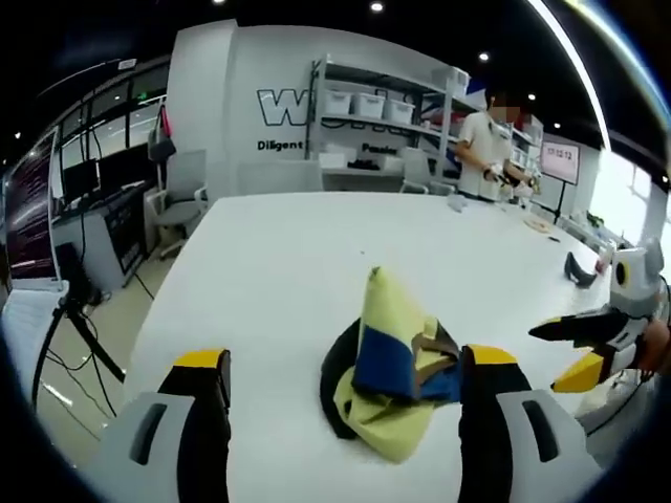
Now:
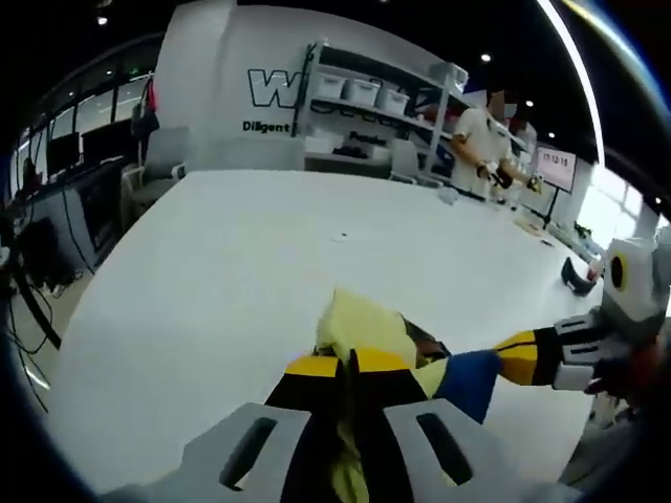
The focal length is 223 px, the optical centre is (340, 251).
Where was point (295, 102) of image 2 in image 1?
[305, 119]
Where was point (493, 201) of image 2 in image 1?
[502, 202]
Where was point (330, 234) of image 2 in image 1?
[354, 250]
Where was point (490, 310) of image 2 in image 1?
[488, 305]
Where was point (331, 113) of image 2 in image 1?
[342, 127]
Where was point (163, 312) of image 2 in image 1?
[229, 320]
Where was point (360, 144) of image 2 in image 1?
[372, 155]
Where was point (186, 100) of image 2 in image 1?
[200, 124]
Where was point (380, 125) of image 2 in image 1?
[389, 134]
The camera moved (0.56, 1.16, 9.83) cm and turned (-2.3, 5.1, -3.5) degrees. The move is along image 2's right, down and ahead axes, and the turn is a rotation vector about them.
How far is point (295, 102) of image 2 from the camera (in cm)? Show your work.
In image 1: (305, 119)
Lens distortion: too large to triangulate
Depth by eye ~ 206.9 cm
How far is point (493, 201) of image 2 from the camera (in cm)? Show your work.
In image 1: (502, 202)
Lens distortion: too large to triangulate
Depth by eye ~ 146.1 cm
